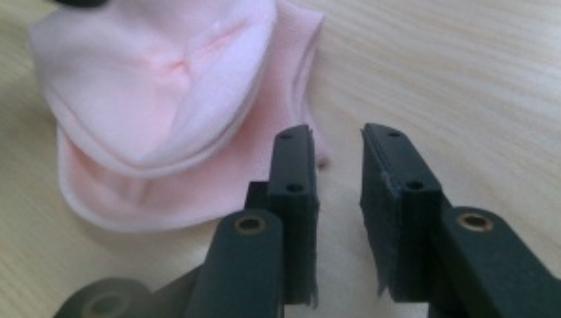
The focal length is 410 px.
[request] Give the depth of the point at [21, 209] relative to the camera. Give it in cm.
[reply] 13.0 centimeters
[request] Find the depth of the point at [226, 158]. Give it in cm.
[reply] 10.9 centimeters
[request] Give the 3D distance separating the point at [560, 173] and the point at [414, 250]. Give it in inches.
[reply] 3.2 inches
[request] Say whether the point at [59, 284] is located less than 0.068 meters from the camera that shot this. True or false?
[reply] false
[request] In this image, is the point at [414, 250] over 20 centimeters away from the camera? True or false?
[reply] false
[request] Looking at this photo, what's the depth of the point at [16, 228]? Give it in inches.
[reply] 5.0 inches
